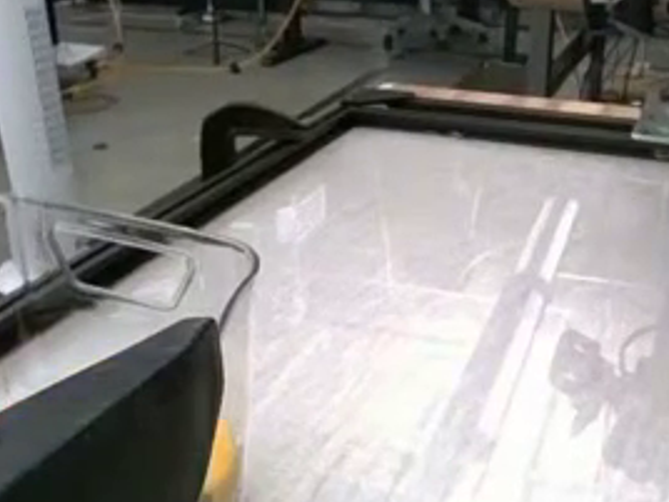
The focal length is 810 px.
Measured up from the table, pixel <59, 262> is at 3.3 inches.
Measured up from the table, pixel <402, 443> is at 0.0 inches.
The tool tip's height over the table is 7.3 inches.
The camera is 9.7 inches above the table.
